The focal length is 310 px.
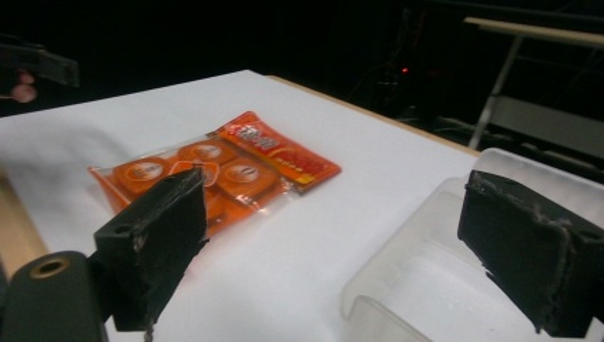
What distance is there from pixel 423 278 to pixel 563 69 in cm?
174.2

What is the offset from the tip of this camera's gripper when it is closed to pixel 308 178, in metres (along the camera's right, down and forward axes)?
(0.000, 0.003, 0.266)

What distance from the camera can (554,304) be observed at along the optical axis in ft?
0.21

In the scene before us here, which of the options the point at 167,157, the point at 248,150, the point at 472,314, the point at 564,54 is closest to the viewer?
the point at 472,314

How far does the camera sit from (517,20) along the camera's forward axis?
92.1 cm

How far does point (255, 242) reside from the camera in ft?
0.99

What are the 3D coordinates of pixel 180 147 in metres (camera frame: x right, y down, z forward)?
(-0.156, -0.030, 0.399)

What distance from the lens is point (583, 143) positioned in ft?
4.60

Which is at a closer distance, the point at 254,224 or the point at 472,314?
the point at 472,314

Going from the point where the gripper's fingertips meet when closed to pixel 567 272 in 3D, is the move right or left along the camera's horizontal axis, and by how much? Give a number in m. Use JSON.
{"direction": "right", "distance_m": 0.044}

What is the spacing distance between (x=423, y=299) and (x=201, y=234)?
23.5cm

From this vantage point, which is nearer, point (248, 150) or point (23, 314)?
point (23, 314)

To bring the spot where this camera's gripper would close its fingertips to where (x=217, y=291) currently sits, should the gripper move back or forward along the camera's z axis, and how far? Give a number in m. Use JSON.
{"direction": "forward", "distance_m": 0.142}

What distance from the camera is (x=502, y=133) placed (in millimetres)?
1978

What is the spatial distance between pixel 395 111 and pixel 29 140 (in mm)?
2053

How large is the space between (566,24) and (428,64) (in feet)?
4.29

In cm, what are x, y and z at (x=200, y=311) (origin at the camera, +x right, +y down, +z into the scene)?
(-7.9, 10.9, 23.9)

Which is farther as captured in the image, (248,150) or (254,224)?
(248,150)

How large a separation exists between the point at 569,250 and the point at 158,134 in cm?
49.2

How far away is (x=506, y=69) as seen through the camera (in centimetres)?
145.4

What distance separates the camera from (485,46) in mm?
1865

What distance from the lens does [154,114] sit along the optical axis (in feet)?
1.71

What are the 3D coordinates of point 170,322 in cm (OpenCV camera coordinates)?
(-9.8, 11.4, 23.0)

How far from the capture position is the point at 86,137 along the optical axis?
0.44 m

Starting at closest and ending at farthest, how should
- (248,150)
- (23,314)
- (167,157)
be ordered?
1. (23,314)
2. (167,157)
3. (248,150)

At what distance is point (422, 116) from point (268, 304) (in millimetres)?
2194

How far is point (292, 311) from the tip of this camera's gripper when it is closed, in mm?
169
